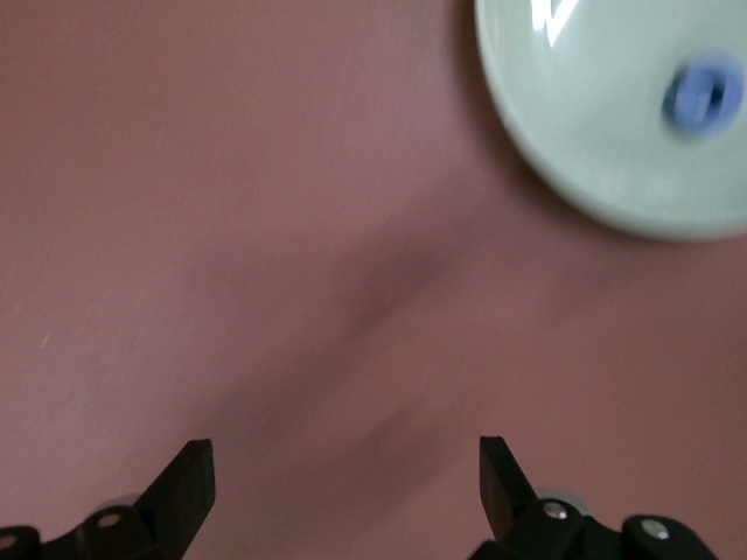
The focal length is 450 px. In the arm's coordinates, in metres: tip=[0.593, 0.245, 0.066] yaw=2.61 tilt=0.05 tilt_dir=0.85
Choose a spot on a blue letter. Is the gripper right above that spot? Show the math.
Blue letter: at (704, 93)
Going straight down, the gripper lands at: (354, 374)
Error right in the picture ≈ 0.162 m
Error up in the picture ≈ 0.133 m
Picture right, in the arm's axes = (cos(yaw), sin(yaw)) = (cos(2.61), sin(2.61)) = (-0.862, 0.507)
Picture up, in the arm's axes = (-sin(yaw), cos(yaw)) = (-0.507, -0.862)
Move = error right × picture right + error up × picture up = 0.162 × (-0.862, 0.507) + 0.133 × (-0.507, -0.862) = (-0.207, -0.033) m
Goal = tip + move = (0.593, 0.245) + (-0.207, -0.033) = (0.386, 0.212) m
Length of the move = √((-0.207)² + (-0.033)²) = 0.210 m
Lined up (within 0.02 m)? 0.210 ≥ 0.02, so no
